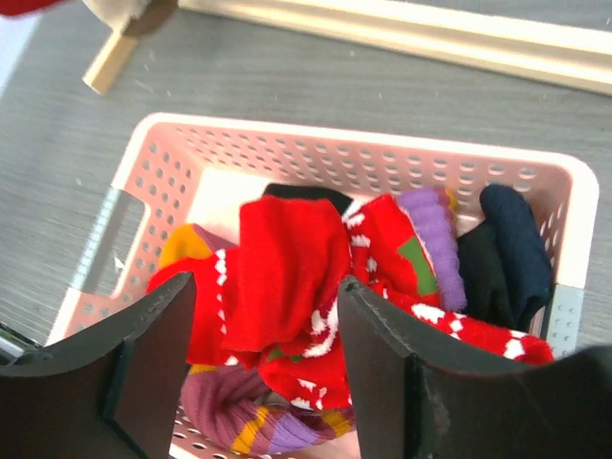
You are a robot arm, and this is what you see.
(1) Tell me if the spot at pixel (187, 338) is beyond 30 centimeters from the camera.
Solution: No
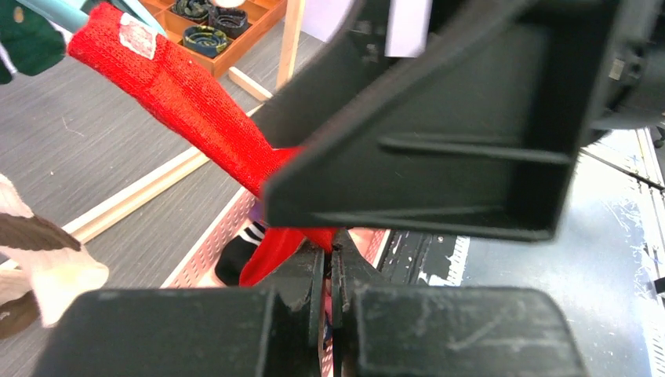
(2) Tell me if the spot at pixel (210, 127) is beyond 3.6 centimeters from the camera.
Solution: Yes
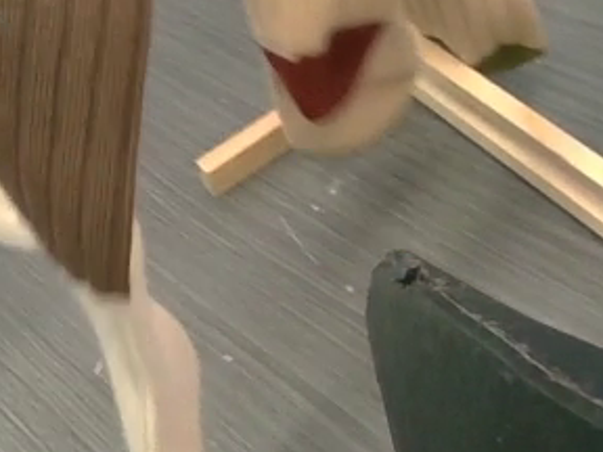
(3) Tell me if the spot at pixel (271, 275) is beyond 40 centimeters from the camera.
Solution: Yes
